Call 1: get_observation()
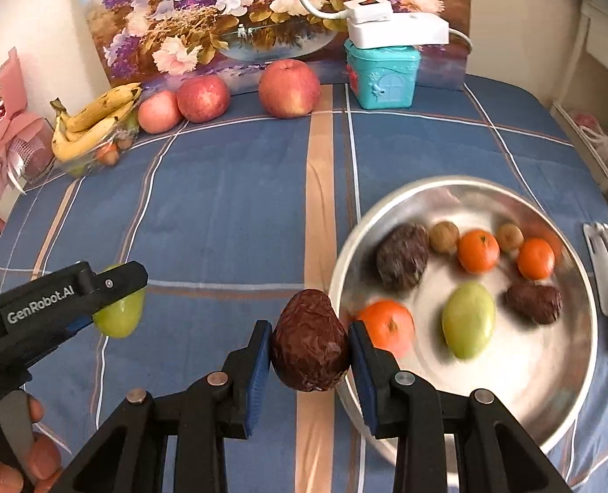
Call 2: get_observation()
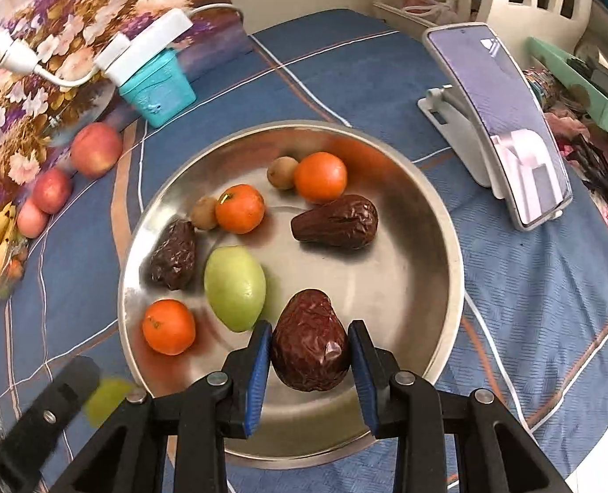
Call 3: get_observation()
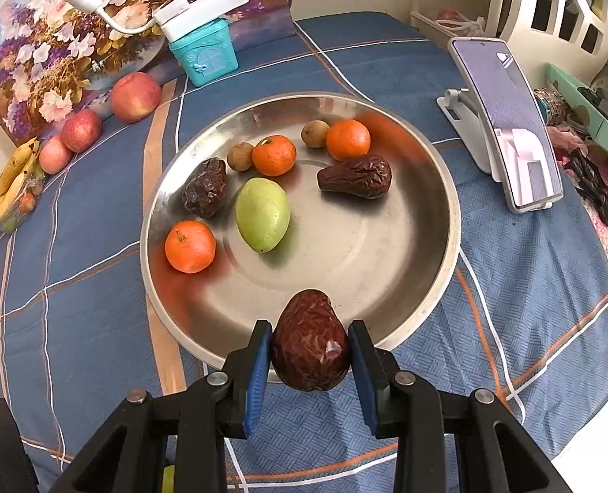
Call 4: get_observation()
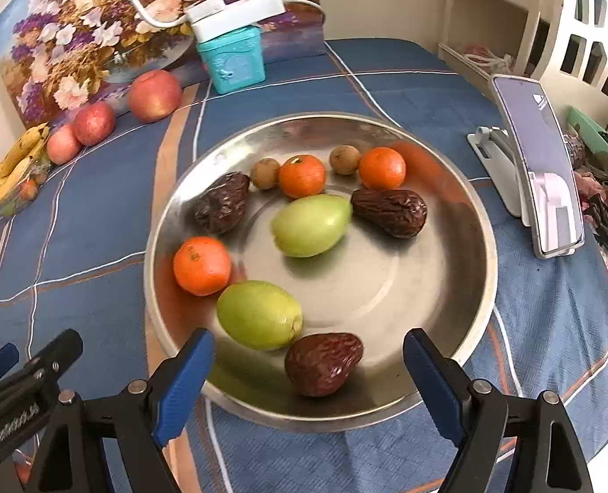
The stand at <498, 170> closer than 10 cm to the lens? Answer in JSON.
{"answer": false}
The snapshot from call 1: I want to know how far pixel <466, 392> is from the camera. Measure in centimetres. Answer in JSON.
{"answer_cm": 14.6}
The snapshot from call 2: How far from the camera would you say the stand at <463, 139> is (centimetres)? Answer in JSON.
{"answer_cm": 18.7}
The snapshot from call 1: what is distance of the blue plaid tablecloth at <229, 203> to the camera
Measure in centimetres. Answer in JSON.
{"answer_cm": 25.2}
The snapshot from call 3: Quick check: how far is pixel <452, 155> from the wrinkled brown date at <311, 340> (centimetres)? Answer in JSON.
{"answer_cm": 20.6}
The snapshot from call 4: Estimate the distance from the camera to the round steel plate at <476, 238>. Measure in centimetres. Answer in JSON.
{"answer_cm": 15.1}
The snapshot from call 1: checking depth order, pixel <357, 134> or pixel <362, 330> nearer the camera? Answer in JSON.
{"answer": "pixel <362, 330>"}
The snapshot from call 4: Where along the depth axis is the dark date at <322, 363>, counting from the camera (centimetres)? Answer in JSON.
{"answer_cm": 12.3}
